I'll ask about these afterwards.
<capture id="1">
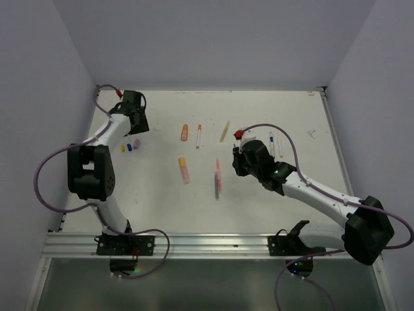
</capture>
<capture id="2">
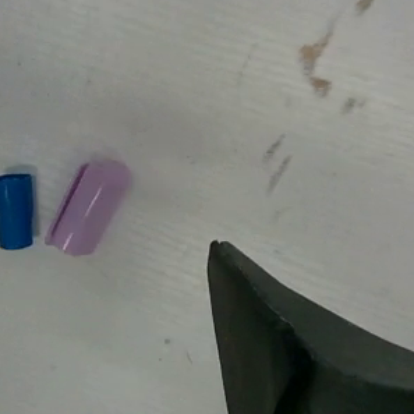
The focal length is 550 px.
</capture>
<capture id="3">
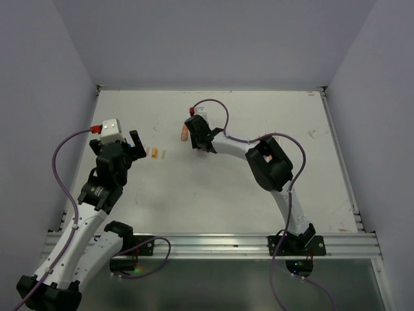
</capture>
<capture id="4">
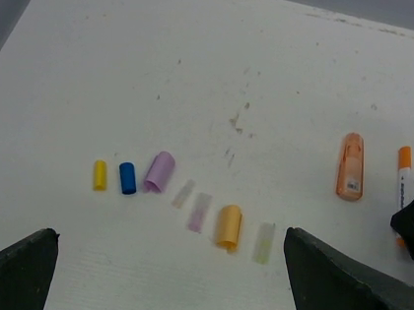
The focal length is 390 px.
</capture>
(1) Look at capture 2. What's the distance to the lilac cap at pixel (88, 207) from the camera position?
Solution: 8.7 in
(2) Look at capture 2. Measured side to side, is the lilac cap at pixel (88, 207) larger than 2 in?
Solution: no
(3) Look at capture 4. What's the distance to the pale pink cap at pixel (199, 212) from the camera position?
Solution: 15.5 in
